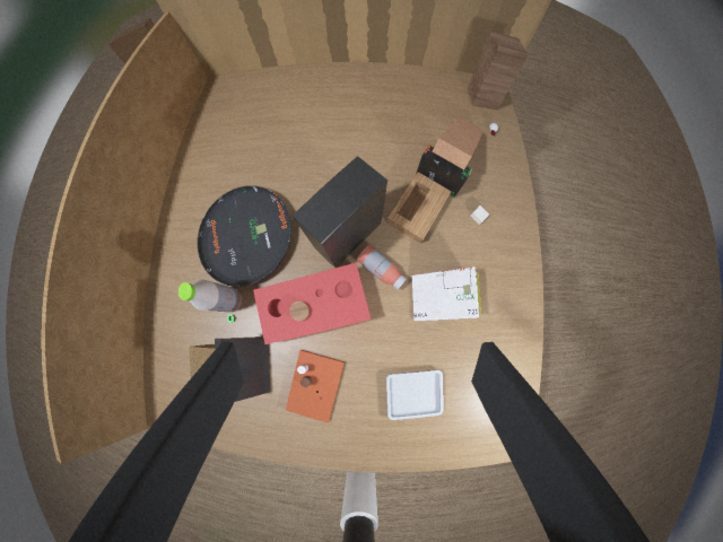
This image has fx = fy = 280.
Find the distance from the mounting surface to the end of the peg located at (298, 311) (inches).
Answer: 0.4 inches
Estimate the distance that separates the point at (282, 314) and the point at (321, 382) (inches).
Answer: 6.4 inches
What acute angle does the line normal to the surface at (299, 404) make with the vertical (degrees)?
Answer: 0°
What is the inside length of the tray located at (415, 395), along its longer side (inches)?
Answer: 4.2 inches
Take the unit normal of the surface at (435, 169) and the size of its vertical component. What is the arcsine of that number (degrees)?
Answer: 1°
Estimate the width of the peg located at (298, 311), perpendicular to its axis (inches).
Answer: 1.5 inches
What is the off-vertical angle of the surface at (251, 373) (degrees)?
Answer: 23°
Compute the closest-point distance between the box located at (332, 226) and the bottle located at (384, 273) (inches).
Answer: 0.8 inches
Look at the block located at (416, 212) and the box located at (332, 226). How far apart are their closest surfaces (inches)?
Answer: 0.5 inches
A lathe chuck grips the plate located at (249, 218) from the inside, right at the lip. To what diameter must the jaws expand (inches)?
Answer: 9.2 inches
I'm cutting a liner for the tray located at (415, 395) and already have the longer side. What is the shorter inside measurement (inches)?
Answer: 3.5 inches
